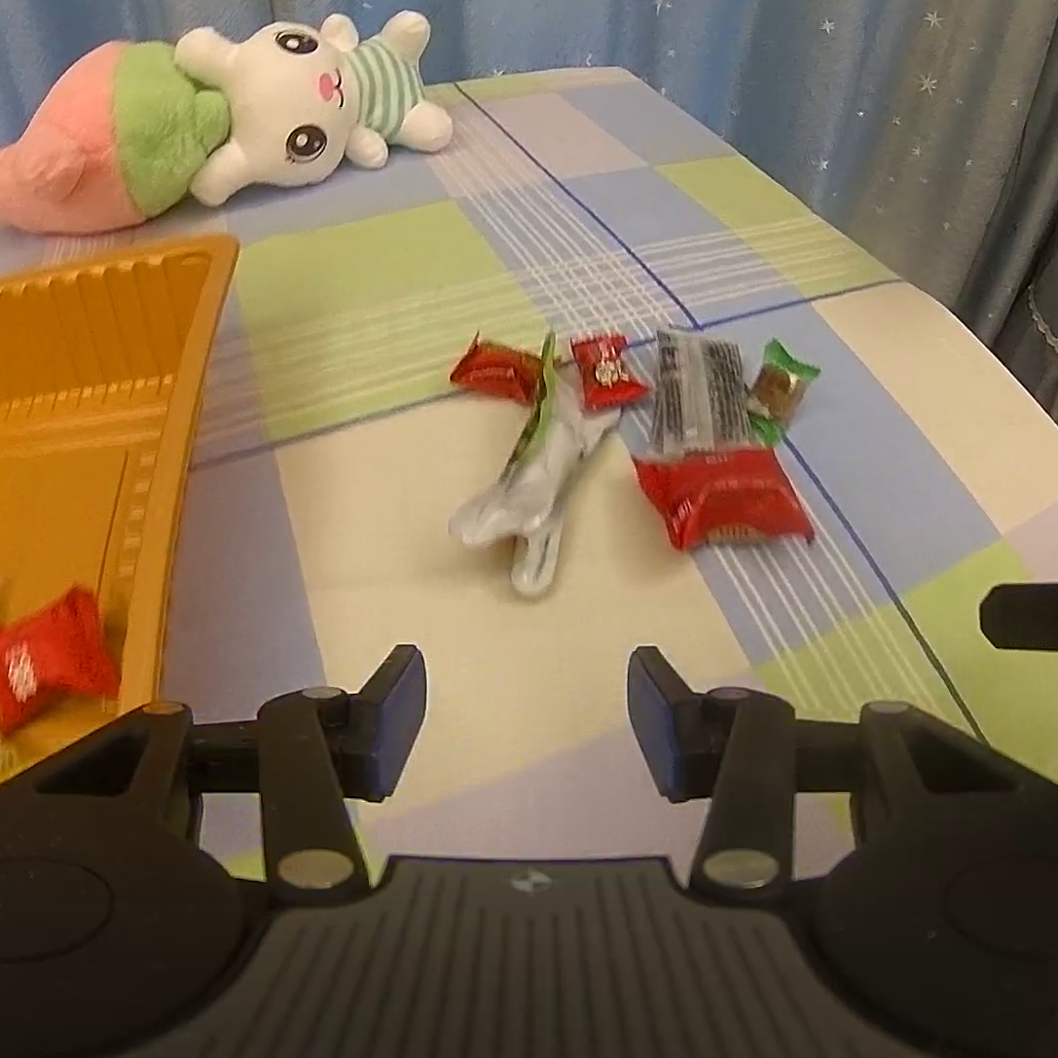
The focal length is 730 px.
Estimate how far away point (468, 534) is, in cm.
25.7
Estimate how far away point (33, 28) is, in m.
0.461
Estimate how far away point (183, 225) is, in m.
0.435
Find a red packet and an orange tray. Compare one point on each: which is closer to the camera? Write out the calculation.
Red packet: pixel (740, 494), depth ≈ 26.2 cm
Orange tray: pixel (15, 433), depth ≈ 30.6 cm
Compare the depths: 26.2 < 30.6
Answer: red packet
